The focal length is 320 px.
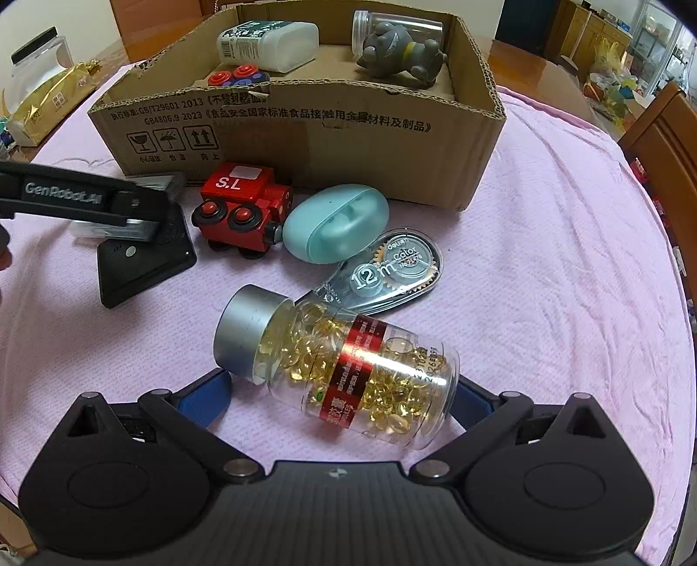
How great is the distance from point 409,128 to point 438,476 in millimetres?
144

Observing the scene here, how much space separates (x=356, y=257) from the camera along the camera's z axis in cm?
16.4

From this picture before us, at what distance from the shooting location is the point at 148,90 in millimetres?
183

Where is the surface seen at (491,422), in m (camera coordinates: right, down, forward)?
(0.039, 0.032, 0.072)

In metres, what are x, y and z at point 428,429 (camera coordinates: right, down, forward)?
(0.032, 0.046, 0.104)

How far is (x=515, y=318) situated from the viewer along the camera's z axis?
0.527ft

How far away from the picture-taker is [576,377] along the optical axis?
14.4 centimetres

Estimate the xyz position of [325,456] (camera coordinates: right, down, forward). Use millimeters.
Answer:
(-5, 70, 132)

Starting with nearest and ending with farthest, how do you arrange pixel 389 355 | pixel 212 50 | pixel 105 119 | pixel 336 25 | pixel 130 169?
pixel 389 355 → pixel 105 119 → pixel 130 169 → pixel 212 50 → pixel 336 25

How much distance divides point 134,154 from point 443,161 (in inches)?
7.74

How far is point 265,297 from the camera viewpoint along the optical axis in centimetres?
12.3

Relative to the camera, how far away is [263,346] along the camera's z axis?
11.5 centimetres

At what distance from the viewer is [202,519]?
1.58 inches

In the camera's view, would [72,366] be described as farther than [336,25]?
No

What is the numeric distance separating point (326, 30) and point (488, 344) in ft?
1.16

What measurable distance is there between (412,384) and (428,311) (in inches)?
2.53

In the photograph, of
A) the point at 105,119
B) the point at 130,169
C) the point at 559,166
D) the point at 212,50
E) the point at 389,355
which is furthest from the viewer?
the point at 212,50

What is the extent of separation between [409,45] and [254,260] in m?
0.22

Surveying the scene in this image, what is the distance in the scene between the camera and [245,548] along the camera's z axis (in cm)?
3.6

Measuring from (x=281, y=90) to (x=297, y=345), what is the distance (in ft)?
0.38

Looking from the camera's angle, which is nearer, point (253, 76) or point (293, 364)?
point (293, 364)

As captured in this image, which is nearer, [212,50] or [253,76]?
[253,76]

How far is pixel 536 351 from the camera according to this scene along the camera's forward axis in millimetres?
152
